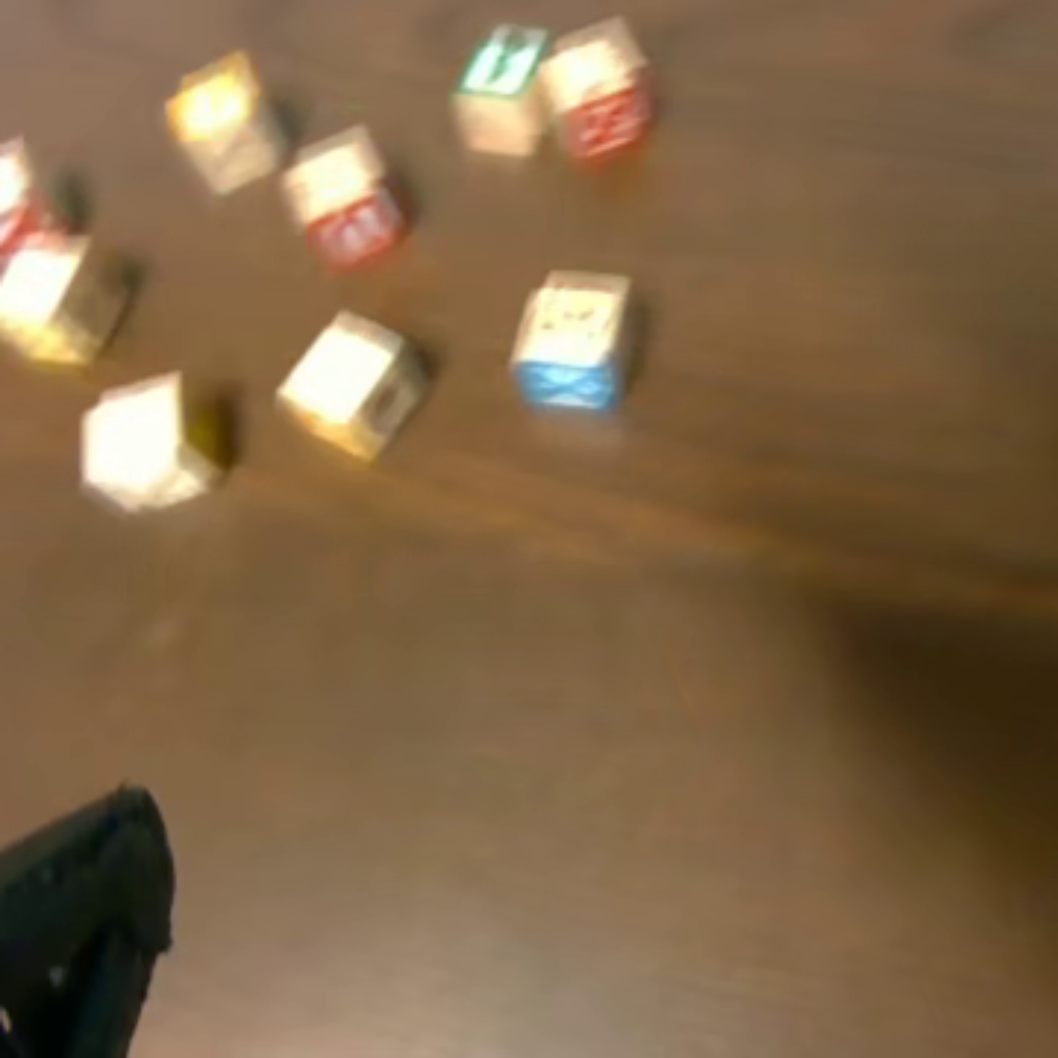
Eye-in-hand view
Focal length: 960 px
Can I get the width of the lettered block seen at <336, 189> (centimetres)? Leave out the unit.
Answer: 3.7
